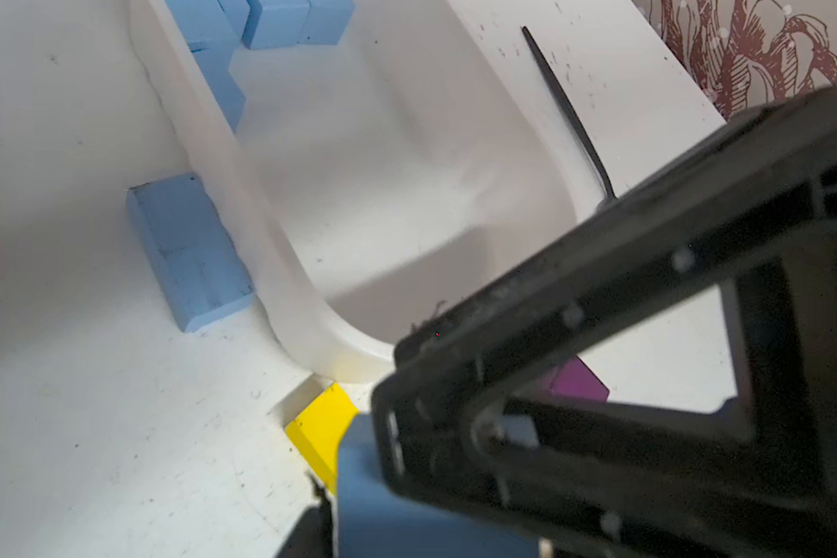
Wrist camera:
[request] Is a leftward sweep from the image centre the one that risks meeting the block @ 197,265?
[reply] Yes.
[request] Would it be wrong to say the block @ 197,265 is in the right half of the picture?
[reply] Yes.
